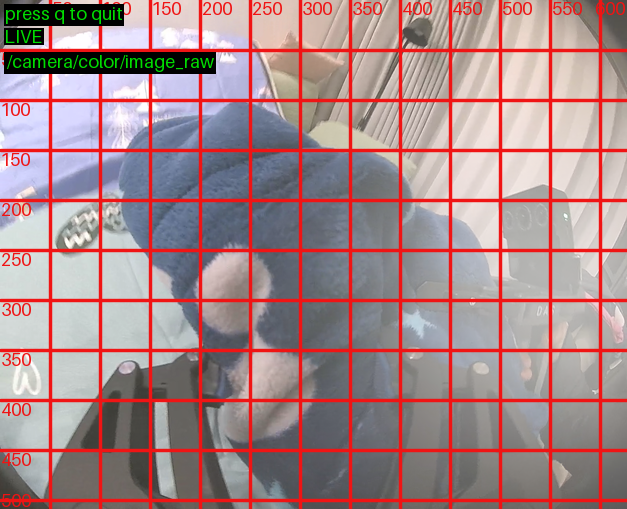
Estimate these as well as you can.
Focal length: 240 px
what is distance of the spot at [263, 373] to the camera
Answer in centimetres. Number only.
7.2
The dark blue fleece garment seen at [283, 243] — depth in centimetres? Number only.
7.3
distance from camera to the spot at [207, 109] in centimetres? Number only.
70.5
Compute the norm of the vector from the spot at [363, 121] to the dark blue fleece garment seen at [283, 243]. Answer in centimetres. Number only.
135.4
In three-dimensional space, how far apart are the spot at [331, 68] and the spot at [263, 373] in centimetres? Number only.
149.0
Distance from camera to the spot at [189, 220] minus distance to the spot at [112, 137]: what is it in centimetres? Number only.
-36.5
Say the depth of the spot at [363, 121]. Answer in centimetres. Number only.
117.9
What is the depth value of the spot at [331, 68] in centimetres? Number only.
109.1
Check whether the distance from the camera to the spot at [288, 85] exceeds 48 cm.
Yep.
